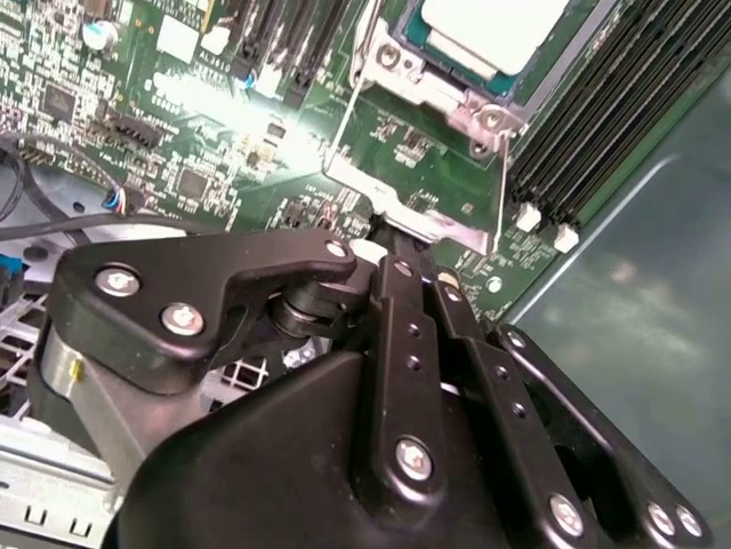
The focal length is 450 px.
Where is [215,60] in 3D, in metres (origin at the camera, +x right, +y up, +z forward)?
(-0.057, 0.081, 0.172)

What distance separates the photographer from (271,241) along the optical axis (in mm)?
105

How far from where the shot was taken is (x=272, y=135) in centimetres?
18.7

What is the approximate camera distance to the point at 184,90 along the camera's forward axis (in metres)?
0.178

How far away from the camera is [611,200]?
0.645 ft

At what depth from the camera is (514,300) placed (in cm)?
23.0

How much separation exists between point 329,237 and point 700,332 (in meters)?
0.204

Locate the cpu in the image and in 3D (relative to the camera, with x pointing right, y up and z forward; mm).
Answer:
(493,29), at (46, 85, 157)

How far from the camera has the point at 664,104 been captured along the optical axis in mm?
174

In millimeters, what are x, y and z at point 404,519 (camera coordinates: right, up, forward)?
(5, -33, 60)

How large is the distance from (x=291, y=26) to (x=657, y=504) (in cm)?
17.3

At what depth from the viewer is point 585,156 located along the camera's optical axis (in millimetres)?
184

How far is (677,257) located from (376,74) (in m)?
0.129

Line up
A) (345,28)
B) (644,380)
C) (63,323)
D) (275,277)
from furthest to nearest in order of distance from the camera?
(644,380), (345,28), (275,277), (63,323)

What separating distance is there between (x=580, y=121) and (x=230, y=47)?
13.6 centimetres

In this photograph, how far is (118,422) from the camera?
0.214 ft

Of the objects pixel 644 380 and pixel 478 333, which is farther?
pixel 644 380

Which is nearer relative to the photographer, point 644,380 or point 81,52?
point 81,52
